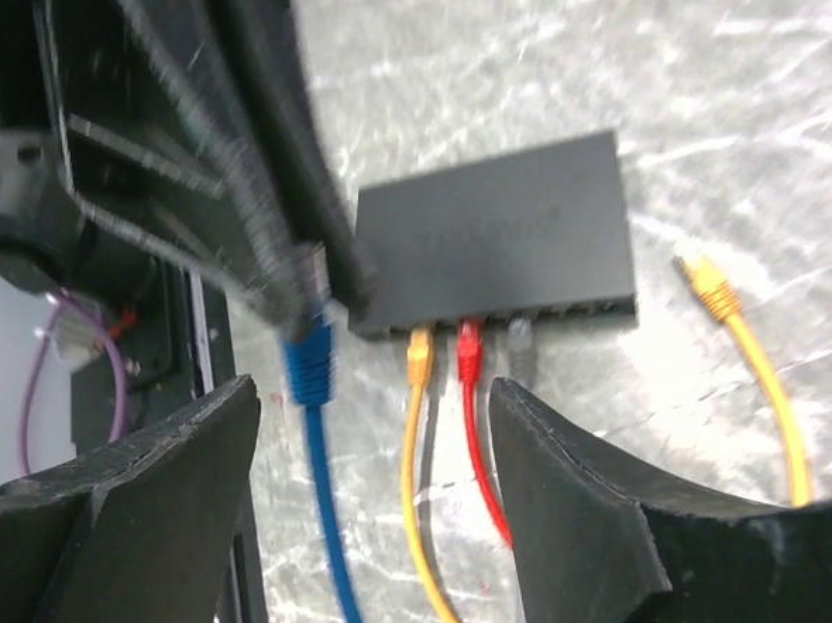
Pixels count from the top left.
Question: What side-to-side motion aligns the claw with the red plug at (470, 348)?
Answer: right 1.9 in

Question: Tell me the distance from the camera to the red plug at (470, 348).
Answer: ~11.8 in

